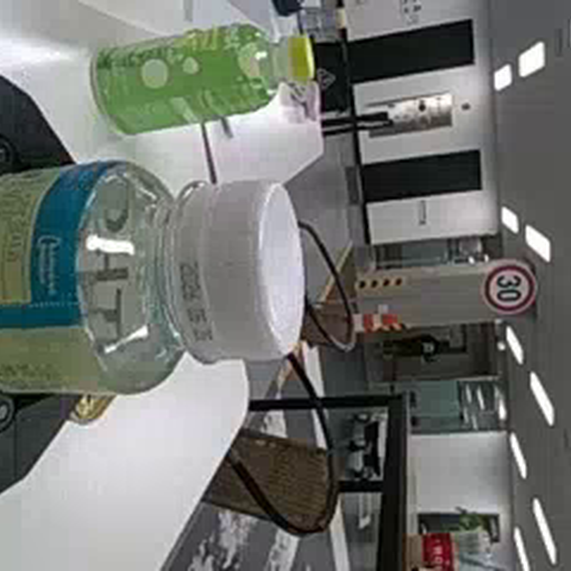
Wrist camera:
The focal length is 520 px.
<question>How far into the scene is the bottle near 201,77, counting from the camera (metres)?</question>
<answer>0.347</answer>
